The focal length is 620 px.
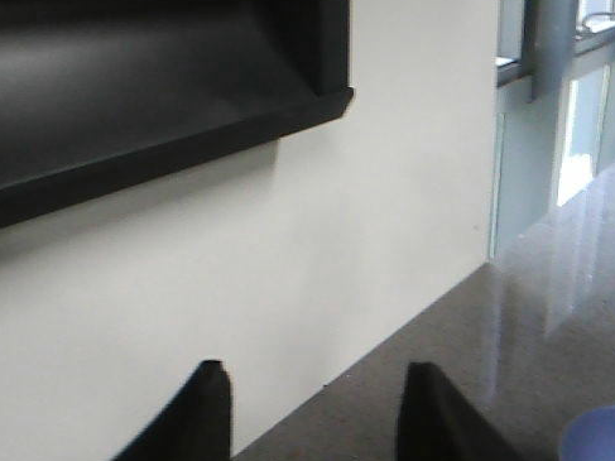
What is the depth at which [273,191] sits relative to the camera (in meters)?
0.521

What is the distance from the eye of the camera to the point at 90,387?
16.94 inches

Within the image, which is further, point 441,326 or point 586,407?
point 441,326

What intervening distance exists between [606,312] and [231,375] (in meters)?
0.477

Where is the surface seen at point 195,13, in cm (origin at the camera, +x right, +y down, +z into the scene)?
(-6.8, -13.1, 37.8)

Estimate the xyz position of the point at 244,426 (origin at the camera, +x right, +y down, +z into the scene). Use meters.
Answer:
(-0.057, 0.178, 0.569)

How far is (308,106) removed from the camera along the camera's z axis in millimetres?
423

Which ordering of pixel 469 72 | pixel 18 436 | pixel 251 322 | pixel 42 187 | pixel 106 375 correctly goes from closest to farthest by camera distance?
pixel 42 187, pixel 18 436, pixel 106 375, pixel 251 322, pixel 469 72

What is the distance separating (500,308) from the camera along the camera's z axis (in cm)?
76.8

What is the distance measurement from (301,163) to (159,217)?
0.482 ft

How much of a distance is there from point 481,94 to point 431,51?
0.134 metres

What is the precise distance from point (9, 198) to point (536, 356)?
56.8 centimetres

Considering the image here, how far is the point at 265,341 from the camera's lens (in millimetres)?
560

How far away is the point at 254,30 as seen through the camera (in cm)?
41.0

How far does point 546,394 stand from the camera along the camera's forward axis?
2.056 feet

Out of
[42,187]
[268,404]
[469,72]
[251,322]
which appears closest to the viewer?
[42,187]

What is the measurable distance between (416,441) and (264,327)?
0.458m

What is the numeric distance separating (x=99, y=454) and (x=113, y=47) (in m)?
0.284

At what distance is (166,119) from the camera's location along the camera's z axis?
1.168ft

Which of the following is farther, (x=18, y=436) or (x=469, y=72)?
(x=469, y=72)

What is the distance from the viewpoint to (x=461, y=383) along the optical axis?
648 mm

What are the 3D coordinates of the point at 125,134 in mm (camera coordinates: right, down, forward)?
(-98, -52, 338)

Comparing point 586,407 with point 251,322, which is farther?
point 586,407
